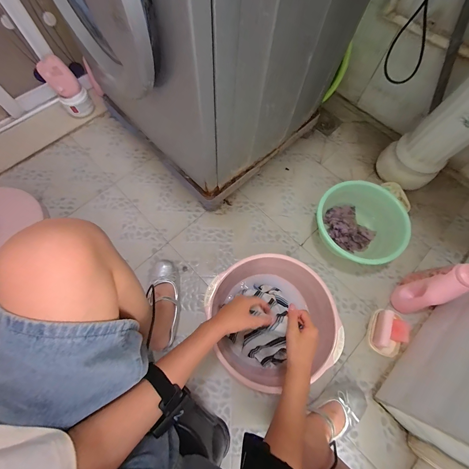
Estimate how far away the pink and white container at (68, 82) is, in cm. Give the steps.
Edge pixels: (43, 58), (88, 115)
Real size ≈ 25.1 cm
Size in pixels = sqrt((88 - 43)^2 + (115 - 58)^2) = 73 px
Focal length ≈ 240 px
Distance from the camera = focal length * real size / size in pixels = 240 * 25.1 / 73 = 82.5 cm
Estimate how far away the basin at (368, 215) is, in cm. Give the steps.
Edge pixels: (316, 222), (410, 222)
Real size ≈ 29.4 cm
Size in pixels = 410 - 316 = 94 px
Distance from the camera = focal length * real size / size in pixels = 240 * 29.4 / 94 = 75.1 cm
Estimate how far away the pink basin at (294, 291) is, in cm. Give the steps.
Edge pixels: (271, 253), (271, 394)
Real size ≈ 37.2 cm
Size in pixels = 394 - 253 = 141 px
Distance from the camera = focal length * real size / size in pixels = 240 * 37.2 / 141 = 63.3 cm
